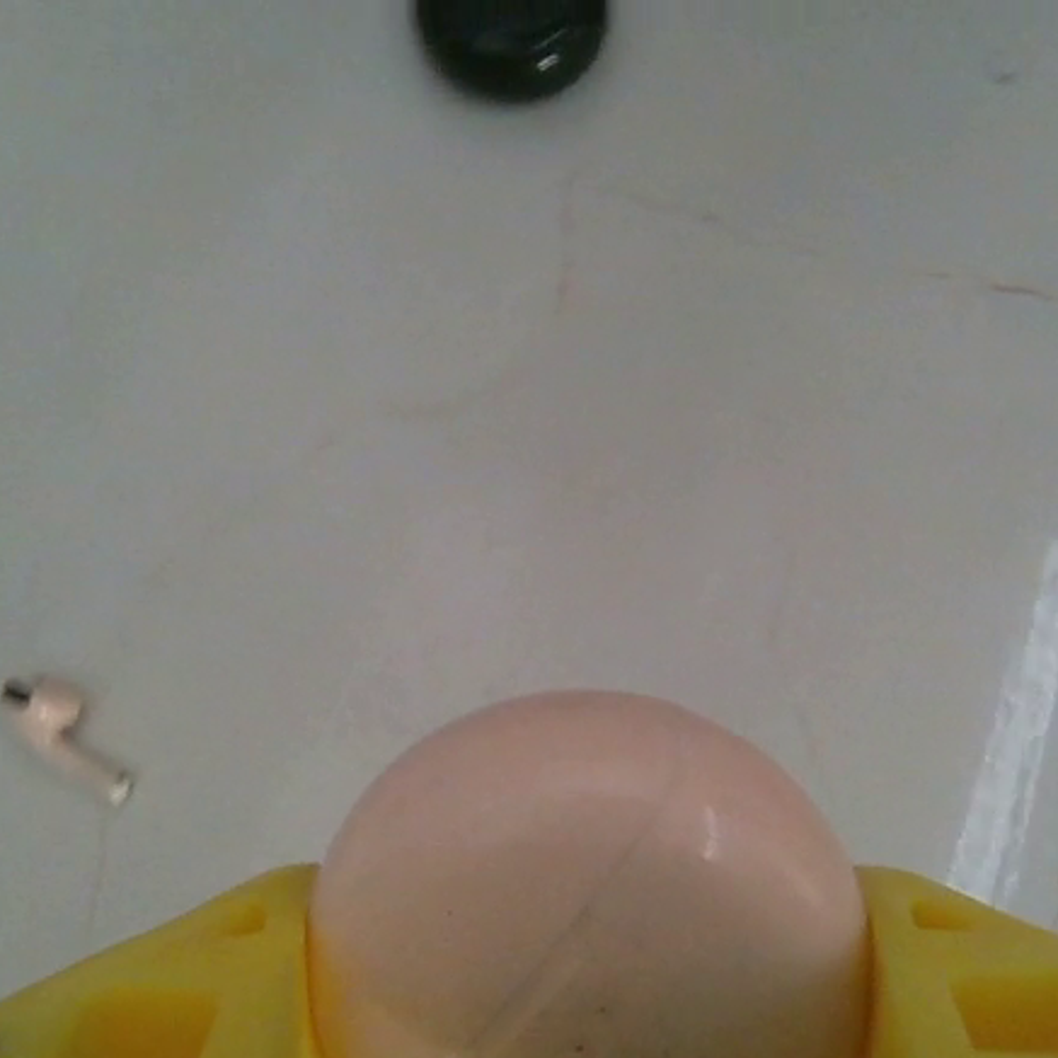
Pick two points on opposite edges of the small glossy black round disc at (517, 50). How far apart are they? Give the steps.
True size ≈ 4.2 cm
Opposite edges: (427, 50), (599, 50)
Size in pixels = 599 - 427 = 172 px
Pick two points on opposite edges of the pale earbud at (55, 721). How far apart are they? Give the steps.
True size ≈ 2.8 cm
Opposite edges: (30, 680), (101, 798)
Size in pixels = √((101 - 30)² + (798 - 680)²) = 138 px
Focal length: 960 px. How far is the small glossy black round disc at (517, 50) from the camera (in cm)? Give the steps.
Distance from the camera = focal length · true size / size in pixels = 960 · 4.2 / 172 = 23.4 cm
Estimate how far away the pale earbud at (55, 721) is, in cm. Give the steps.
Distance from the camera = focal length · true size / size in pixels = 960 · 2.8 / 138 = 19.5 cm
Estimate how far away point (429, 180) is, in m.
0.233
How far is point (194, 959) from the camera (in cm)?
7.3
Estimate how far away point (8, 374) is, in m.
0.218
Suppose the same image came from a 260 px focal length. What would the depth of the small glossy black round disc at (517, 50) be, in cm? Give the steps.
Distance from the camera = focal length · true size / size in pixels = 260 · 4.2 / 172 = 6.3 cm
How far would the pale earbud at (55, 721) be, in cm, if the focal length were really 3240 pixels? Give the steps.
Distance from the camera = focal length · true size / size in pixels = 3240 · 2.8 / 138 = 65.7 cm
